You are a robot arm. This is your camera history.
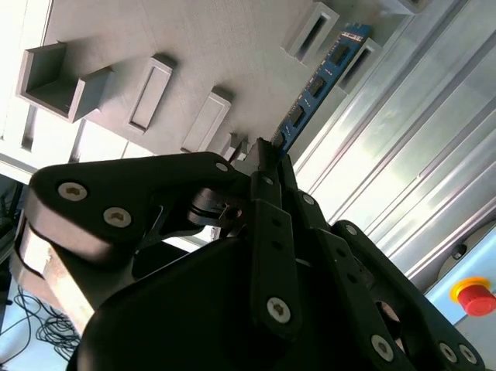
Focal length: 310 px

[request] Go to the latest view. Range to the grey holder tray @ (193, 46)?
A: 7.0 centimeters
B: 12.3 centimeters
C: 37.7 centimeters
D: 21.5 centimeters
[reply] D
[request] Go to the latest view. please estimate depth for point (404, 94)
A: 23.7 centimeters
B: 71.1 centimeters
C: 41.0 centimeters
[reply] A
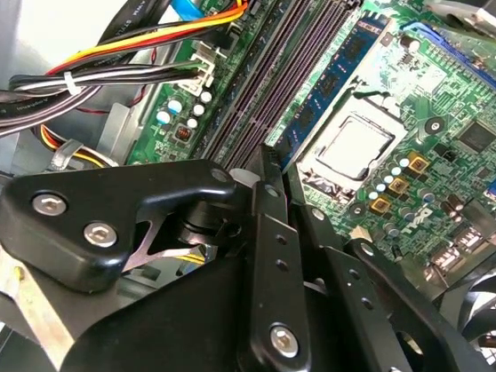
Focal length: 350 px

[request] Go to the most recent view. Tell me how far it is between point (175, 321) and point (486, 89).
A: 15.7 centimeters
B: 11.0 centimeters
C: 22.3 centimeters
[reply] C
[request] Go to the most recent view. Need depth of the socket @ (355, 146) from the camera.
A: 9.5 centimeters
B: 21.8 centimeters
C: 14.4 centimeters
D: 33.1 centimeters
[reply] B
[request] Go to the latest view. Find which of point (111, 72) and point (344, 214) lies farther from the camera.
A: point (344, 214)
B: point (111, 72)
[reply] A
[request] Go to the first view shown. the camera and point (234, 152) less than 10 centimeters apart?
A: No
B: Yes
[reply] A
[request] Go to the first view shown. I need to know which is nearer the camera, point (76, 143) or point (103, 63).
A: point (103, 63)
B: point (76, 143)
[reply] A
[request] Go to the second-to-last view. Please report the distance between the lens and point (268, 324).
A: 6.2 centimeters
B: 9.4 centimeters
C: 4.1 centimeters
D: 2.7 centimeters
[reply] A
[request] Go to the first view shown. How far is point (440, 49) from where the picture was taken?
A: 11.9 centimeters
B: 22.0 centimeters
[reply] B
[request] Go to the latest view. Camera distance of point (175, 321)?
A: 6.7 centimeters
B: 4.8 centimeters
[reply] A
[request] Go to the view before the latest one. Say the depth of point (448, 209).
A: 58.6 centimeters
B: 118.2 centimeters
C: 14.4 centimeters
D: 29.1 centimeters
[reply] D
